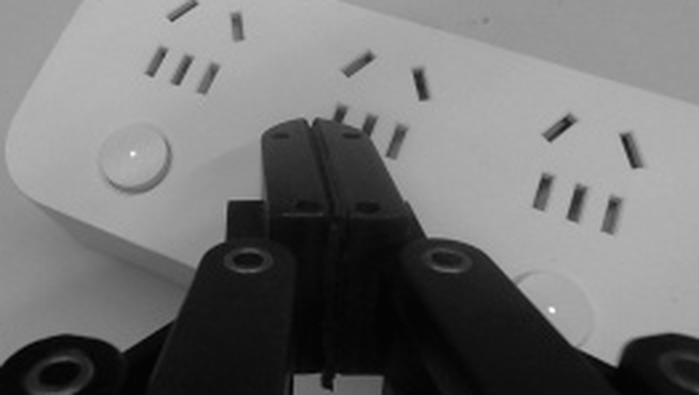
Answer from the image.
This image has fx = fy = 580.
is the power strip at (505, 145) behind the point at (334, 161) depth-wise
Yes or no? yes
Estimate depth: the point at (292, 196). 87 millimeters
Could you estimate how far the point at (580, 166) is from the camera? 123 millimeters
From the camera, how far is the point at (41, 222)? 145 millimeters
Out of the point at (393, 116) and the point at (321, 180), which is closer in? the point at (321, 180)
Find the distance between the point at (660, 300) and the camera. 114 millimeters
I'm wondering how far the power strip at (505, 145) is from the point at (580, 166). 15 millimeters
